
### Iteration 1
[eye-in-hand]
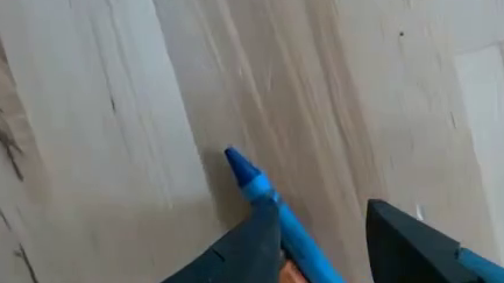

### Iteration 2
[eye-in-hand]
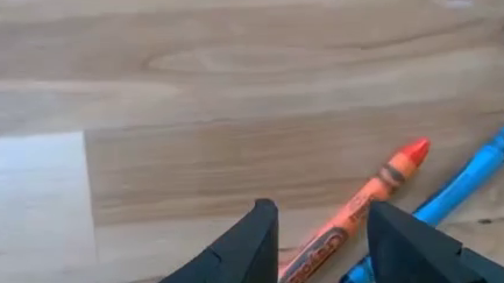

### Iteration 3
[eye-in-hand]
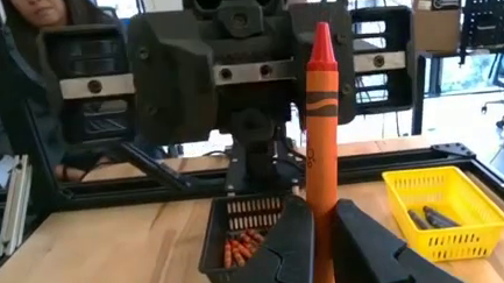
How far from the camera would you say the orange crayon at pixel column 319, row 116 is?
The orange crayon at pixel column 319, row 116 sits 9.5 cm from the camera.
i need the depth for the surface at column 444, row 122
The camera sees the surface at column 444, row 122 at a depth of 314.1 cm.
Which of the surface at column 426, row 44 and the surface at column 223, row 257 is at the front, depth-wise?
Of the surface at column 223, row 257 and the surface at column 426, row 44, the one nearer the lens is the surface at column 223, row 257.
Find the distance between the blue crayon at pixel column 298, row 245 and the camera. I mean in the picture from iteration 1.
From the lens, the blue crayon at pixel column 298, row 245 is about 11.3 cm away.
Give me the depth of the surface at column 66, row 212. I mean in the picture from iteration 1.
Measured from the camera, the surface at column 66, row 212 is 11.8 cm away.
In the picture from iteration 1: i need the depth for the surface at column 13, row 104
The photo places the surface at column 13, row 104 at a depth of 11.7 cm.
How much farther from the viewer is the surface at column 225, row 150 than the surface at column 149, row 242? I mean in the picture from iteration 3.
With the surface at column 149, row 242 set to zero depth, the surface at column 225, row 150 sits at 26.5 cm.
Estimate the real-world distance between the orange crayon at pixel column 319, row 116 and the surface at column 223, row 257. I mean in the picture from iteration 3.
The real-world distance between the orange crayon at pixel column 319, row 116 and the surface at column 223, row 257 is approximately 42.0 cm.
